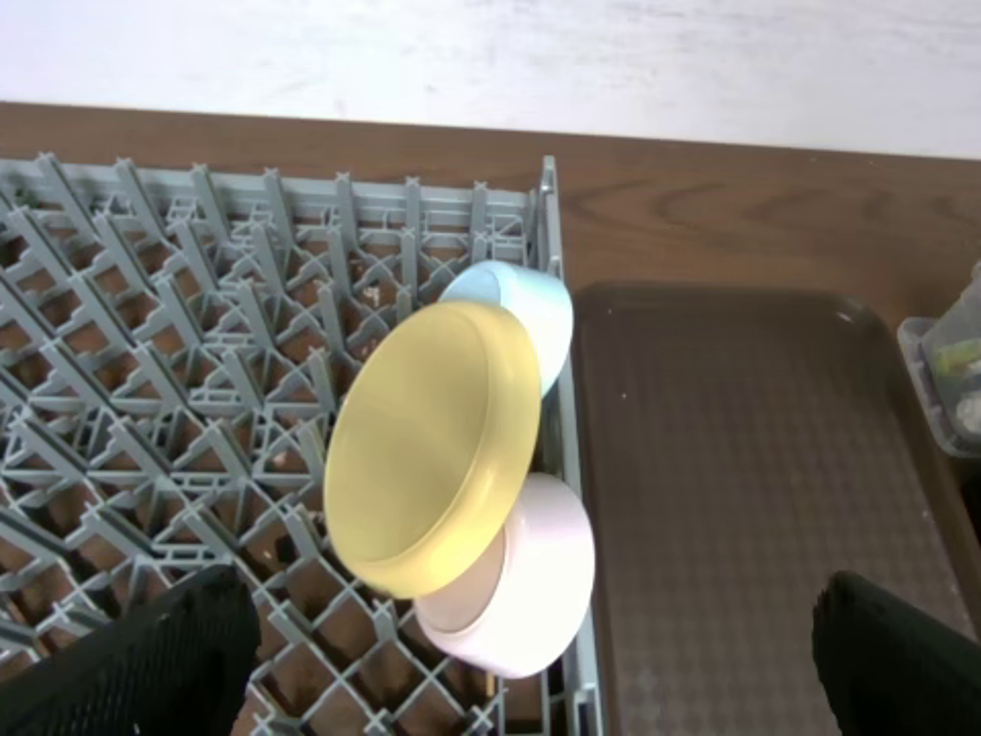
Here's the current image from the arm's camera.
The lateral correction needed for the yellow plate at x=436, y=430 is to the left.
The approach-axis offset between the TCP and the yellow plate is 241 mm.
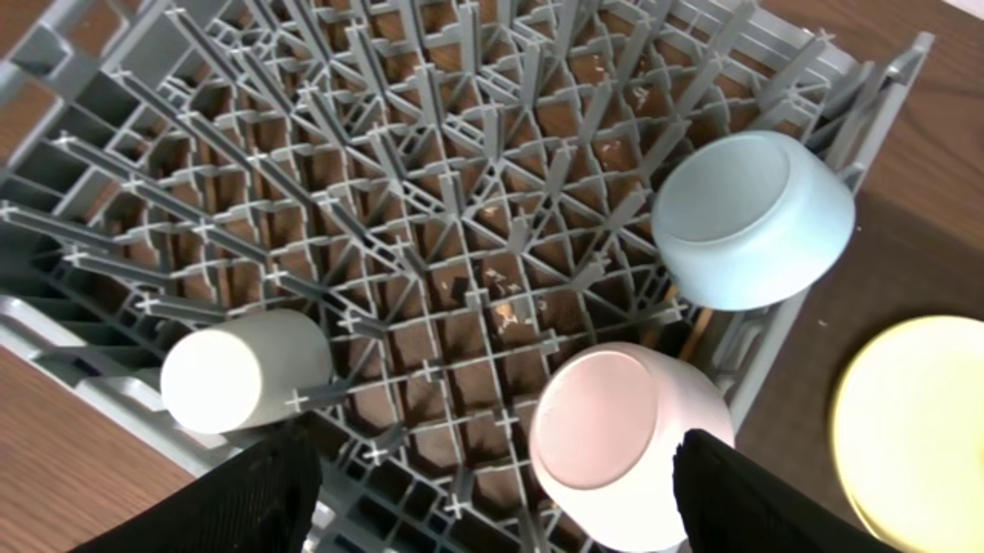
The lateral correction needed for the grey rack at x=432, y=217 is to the left.
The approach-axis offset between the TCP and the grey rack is 292 mm.
